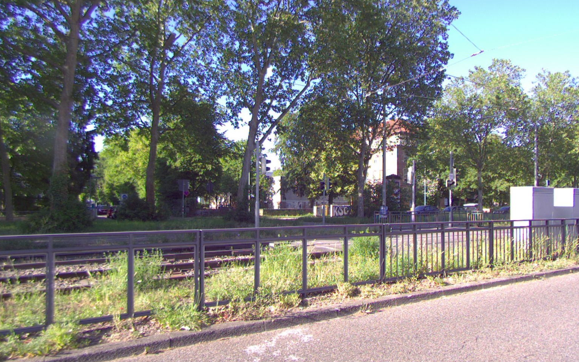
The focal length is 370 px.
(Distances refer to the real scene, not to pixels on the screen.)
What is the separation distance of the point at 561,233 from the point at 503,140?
47.4 m

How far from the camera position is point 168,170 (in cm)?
4847

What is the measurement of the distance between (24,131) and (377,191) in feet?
97.8

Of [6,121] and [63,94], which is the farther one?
[6,121]

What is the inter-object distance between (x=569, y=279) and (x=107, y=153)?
81.5 metres

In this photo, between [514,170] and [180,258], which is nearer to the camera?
[180,258]

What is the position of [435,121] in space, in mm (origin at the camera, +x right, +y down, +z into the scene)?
(16520, -6397, 41555)

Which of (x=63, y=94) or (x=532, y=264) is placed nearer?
(x=532, y=264)

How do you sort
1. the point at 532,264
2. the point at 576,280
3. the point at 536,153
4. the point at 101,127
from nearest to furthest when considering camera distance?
the point at 576,280
the point at 532,264
the point at 101,127
the point at 536,153

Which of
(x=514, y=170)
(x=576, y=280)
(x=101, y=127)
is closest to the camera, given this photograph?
(x=576, y=280)

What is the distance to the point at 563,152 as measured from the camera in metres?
45.3

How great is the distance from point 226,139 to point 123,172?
32.3 meters

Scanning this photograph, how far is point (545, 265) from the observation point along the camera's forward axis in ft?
23.8

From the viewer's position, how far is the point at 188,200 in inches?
1527

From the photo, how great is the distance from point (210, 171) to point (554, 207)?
3767cm

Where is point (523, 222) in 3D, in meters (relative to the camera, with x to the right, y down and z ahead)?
(5.48, 0.92, 8.48)

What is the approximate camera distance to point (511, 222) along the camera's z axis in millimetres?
8694

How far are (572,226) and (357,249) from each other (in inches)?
236

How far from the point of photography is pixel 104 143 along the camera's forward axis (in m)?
68.8

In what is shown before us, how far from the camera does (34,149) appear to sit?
99.0ft

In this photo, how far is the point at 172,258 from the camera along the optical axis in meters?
9.75

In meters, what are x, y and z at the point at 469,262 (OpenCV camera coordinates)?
(3.31, 1.45, 6.67)

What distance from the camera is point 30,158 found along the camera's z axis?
3148 cm
